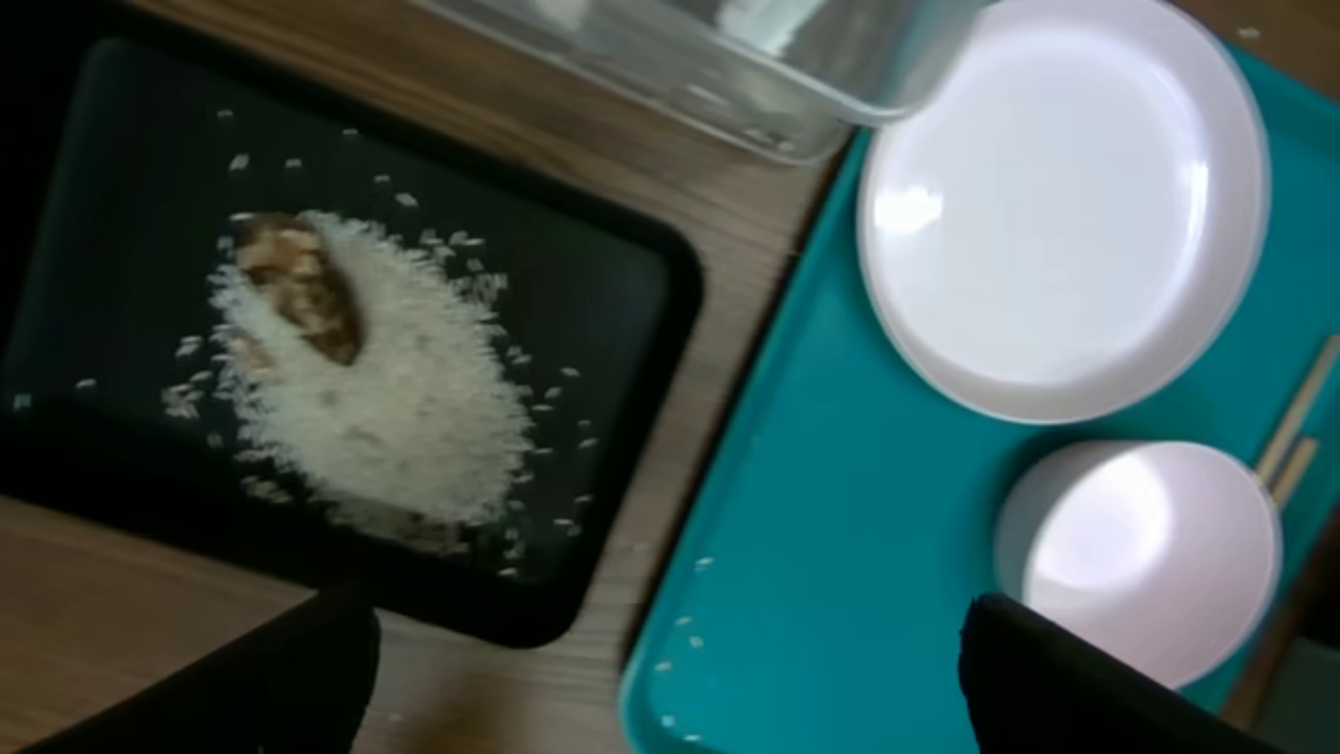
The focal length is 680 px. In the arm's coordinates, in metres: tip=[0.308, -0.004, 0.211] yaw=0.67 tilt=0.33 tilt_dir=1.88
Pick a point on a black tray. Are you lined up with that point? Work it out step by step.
Black tray: pixel (122, 139)
Going straight down, the gripper lands at: (614, 384)
Error right in the picture ≈ -0.194 m
Error up in the picture ≈ 0.100 m
Picture right, in the arm's axes = (cos(yaw), sin(yaw)) = (cos(0.67), sin(0.67)) = (0.784, 0.621)
Picture up, in the arm's axes = (-sin(yaw), cos(yaw)) = (-0.621, 0.784)
Move = error right × picture right + error up × picture up = -0.194 × (0.784, 0.621) + 0.100 × (-0.621, 0.784) = (-0.214, -0.042) m
New position = tip + move = (0.308, -0.004) + (-0.214, -0.042) = (0.094, -0.046) m
Distance to move = √((-0.214)² + (-0.042)²) = 0.218 m
Lined up (within 0.02 m)? 0.218 ≥ 0.02, so no
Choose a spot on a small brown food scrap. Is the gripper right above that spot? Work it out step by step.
Small brown food scrap: pixel (285, 264)
Going straight down, the gripper lands at: (614, 384)
Error right in the picture ≈ -0.128 m
Error up in the picture ≈ 0.051 m
Picture right, in the arm's axes = (cos(yaw), sin(yaw)) = (cos(0.67), sin(0.67)) = (0.784, 0.621)
Picture up, in the arm's axes = (-sin(yaw), cos(yaw)) = (-0.621, 0.784)
Move = error right × picture right + error up × picture up = -0.128 × (0.784, 0.621) + 0.051 × (-0.621, 0.784) = (-0.132, -0.040) m
New position = tip + move = (0.308, -0.004) + (-0.132, -0.040) = (0.176, -0.044) m
Distance to move = √((-0.132)² + (-0.040)²) = 0.138 m
Lined up (within 0.02 m)? 0.138 ≥ 0.02, so no
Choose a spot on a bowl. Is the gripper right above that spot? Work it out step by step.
Bowl: pixel (1137, 530)
Going straight down, the gripper lands at: (614, 384)
Error right in the picture ≈ 0.265 m
Error up in the picture ≈ -0.078 m
Picture right, in the arm's axes = (cos(yaw), sin(yaw)) = (cos(0.67), sin(0.67)) = (0.784, 0.621)
Picture up, in the arm's axes = (-sin(yaw), cos(yaw)) = (-0.621, 0.784)
Move = error right × picture right + error up × picture up = 0.265 × (0.784, 0.621) + (-0.078) × (-0.621, 0.784) = (0.256, 0.103) m
New position = tip + move = (0.308, -0.004) + (0.256, 0.103) = (0.564, 0.099) m
Distance to move = √(0.256² + 0.103²) = 0.276 m
Lined up (within 0.02 m)? 0.276 ≥ 0.02, so no
